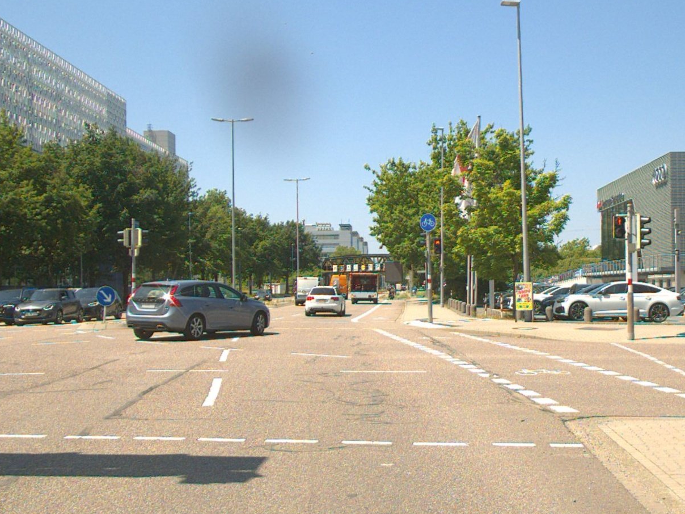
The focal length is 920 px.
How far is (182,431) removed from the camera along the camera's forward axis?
9160 mm

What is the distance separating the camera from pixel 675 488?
257 inches

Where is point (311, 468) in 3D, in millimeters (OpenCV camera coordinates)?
(-245, 1625, 7417)

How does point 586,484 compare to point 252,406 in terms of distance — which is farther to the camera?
point 252,406

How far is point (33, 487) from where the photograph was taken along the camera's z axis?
677 cm

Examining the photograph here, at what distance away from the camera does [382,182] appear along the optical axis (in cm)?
6575

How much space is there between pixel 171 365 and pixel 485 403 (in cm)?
678

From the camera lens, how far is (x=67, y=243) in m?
73.3

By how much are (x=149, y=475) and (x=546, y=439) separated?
3.67 meters

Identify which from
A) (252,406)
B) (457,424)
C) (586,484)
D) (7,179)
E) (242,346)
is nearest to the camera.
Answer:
(586,484)

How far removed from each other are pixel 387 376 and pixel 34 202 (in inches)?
2002

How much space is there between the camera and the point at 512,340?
74.7 ft

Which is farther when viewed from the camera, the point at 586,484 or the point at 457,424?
the point at 457,424

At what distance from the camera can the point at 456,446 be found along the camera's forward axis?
26.9ft

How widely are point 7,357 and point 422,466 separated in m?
13.5

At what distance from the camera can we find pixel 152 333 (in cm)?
2354

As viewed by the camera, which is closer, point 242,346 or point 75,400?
point 75,400

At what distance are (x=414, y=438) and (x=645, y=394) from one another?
14.3 feet

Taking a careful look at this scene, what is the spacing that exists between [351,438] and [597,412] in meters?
3.16

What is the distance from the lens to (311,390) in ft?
40.8

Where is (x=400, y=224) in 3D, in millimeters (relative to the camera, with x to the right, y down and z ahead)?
(4077, -2177, 64660)

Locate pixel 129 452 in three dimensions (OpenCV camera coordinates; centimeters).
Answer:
(-181, 159, 800)

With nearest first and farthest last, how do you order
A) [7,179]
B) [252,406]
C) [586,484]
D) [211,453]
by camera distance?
[586,484] → [211,453] → [252,406] → [7,179]
